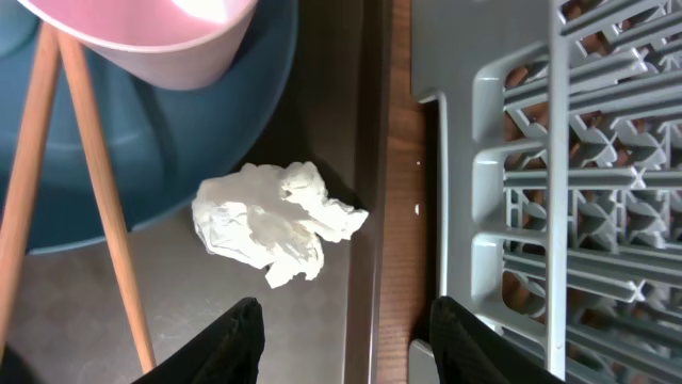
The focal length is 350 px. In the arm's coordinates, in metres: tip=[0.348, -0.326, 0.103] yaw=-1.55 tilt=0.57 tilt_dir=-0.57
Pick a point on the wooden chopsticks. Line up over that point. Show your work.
Wooden chopsticks: at (104, 213)
Where the gripper would land: (288, 263)
Gap right in the image ≈ -0.070 m
Gap up in the image ≈ 0.025 m
Image right, in the arm's axes = (cos(yaw), sin(yaw)) = (cos(-1.55), sin(-1.55)) = (0.021, -1.000)
Image up, in the arm's axes = (-sin(yaw), cos(yaw)) = (1.000, 0.021)
Move = gap right · image right + gap up · image up = -0.070 · (0.021, -1.000) + 0.025 · (1.000, 0.021) = (0.024, 0.071) m
Goal = tip + move = (0.348, -0.326) + (0.024, 0.071) = (0.372, -0.255) m
Distance to move = √(0.024² + 0.071²) = 0.075 m
Lined up already (within 0.02 m)? 0.075 ≥ 0.02, so no
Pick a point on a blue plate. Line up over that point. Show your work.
Blue plate: at (213, 149)
Where the gripper would land: (288, 263)
Gap right in the image ≈ -0.034 m
Gap up in the image ≈ 0.053 m
Image right, in the arm's axes = (cos(yaw), sin(yaw)) = (cos(-1.55), sin(-1.55)) = (0.021, -1.000)
Image up, in the arm's axes = (-sin(yaw), cos(yaw)) = (1.000, 0.021)
Move = gap right · image right + gap up · image up = -0.034 · (0.021, -1.000) + 0.053 · (1.000, 0.021) = (0.052, 0.035) m
Goal = tip + move = (0.348, -0.326) + (0.052, 0.035) = (0.400, -0.291) m
Distance to move = √(0.052² + 0.035²) = 0.063 m
Lined up already (within 0.02 m)? 0.063 ≥ 0.02, so no
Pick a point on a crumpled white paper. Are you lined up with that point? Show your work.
Crumpled white paper: at (275, 223)
Where the gripper would land: (288, 263)
Gap right in the image ≈ -0.008 m
Gap up in the image ≈ 0.020 m
Image right, in the arm's axes = (cos(yaw), sin(yaw)) = (cos(-1.55), sin(-1.55)) = (0.021, -1.000)
Image up, in the arm's axes = (-sin(yaw), cos(yaw)) = (1.000, 0.021)
Move = gap right · image right + gap up · image up = -0.008 · (0.021, -1.000) + 0.020 · (1.000, 0.021) = (0.020, 0.008) m
Goal = tip + move = (0.348, -0.326) + (0.020, 0.008) = (0.368, -0.318) m
Distance to move = √(0.020² + 0.008²) = 0.022 m
Lined up (within 0.02 m)? 0.022 ≥ 0.02, so no
